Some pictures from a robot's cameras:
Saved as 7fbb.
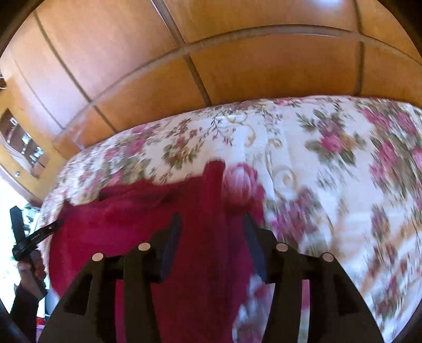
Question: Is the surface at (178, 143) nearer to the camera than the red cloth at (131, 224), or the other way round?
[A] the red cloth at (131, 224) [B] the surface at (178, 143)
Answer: [A]

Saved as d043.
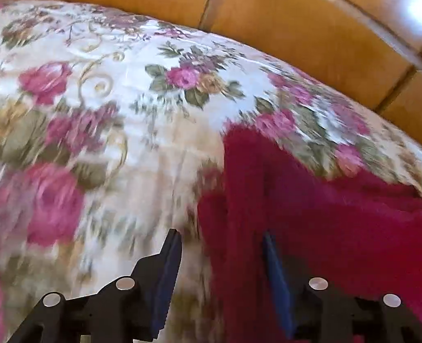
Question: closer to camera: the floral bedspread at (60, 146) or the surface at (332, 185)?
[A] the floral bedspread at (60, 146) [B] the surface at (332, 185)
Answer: [A]

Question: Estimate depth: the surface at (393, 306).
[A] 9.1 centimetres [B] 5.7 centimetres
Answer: [B]

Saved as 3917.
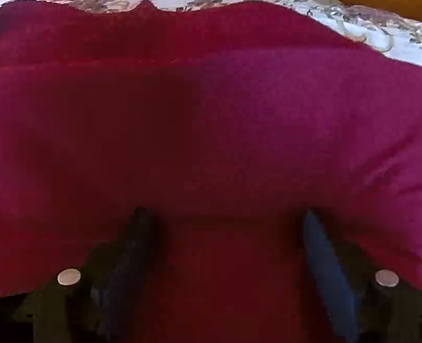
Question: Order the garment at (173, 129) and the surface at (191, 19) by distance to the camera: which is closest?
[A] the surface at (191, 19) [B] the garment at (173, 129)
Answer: [B]

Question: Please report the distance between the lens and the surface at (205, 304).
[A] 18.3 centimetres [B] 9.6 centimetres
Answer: [B]

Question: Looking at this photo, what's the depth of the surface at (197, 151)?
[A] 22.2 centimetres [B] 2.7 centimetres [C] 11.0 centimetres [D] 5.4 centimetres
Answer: [C]

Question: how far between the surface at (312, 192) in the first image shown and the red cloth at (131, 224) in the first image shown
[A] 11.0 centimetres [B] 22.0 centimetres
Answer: [B]

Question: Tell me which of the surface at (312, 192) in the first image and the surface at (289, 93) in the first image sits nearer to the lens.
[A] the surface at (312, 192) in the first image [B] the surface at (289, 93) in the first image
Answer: [A]

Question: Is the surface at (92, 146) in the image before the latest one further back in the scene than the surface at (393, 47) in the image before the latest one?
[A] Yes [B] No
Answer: [B]

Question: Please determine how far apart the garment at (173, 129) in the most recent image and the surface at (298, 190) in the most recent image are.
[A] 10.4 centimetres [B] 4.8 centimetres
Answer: [B]

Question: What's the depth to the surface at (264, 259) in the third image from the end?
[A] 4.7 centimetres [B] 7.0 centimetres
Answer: [B]

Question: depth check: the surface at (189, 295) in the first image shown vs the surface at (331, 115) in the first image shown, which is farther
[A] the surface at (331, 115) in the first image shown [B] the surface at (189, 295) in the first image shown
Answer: [A]

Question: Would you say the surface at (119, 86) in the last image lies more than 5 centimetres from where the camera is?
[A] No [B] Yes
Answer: [B]

